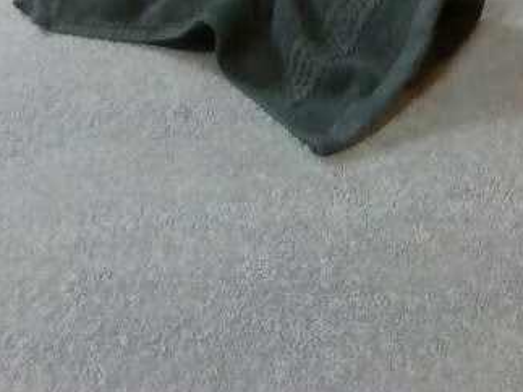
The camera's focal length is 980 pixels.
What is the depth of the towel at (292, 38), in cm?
55.1
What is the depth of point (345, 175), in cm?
46.1
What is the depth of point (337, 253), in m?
0.426
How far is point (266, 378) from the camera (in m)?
0.377
